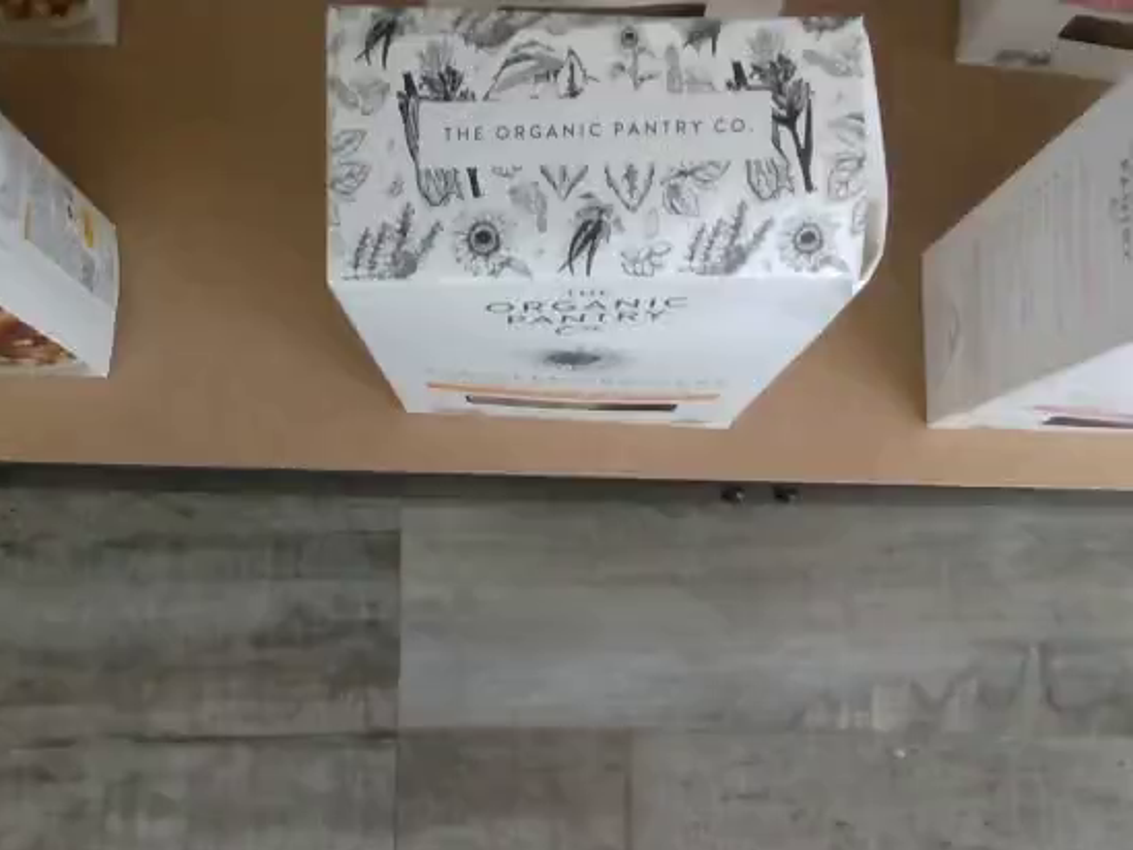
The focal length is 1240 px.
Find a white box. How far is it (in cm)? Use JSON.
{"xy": [580, 227], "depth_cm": 27.4}
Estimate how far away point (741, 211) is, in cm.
27.1
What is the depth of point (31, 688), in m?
0.53
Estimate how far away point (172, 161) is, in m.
0.47
